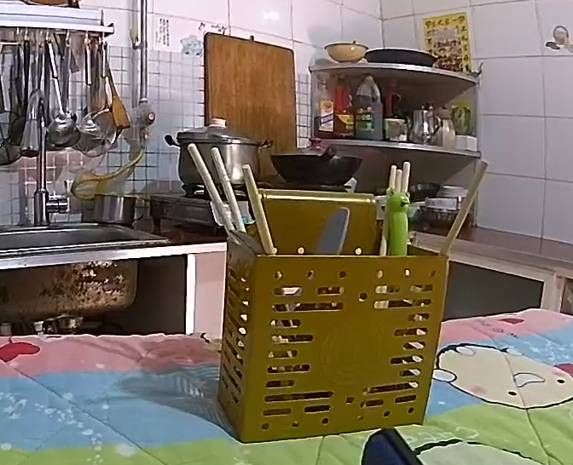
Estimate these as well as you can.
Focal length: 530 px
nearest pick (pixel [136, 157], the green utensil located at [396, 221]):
the green utensil located at [396, 221]
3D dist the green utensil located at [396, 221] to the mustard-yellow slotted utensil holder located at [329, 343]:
0.128 m
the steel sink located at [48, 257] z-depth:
0.985 m
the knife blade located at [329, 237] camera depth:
0.396 m
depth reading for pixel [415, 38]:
2.411 m
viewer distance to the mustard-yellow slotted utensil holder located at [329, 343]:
0.349 m
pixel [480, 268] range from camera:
1.645 m
